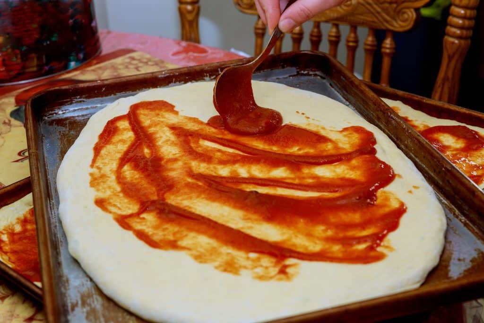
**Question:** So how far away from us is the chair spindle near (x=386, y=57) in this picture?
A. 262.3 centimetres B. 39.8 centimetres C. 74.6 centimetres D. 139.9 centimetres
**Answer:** D

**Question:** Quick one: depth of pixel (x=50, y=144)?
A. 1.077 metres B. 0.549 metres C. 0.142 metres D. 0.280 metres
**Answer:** A

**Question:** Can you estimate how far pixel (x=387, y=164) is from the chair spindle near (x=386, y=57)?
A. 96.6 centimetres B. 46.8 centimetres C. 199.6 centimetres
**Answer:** B

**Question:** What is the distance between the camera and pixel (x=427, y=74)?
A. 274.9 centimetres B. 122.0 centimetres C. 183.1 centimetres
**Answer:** C

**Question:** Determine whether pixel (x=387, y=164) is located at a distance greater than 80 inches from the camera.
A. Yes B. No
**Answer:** B

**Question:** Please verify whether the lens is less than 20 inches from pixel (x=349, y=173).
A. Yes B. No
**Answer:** B

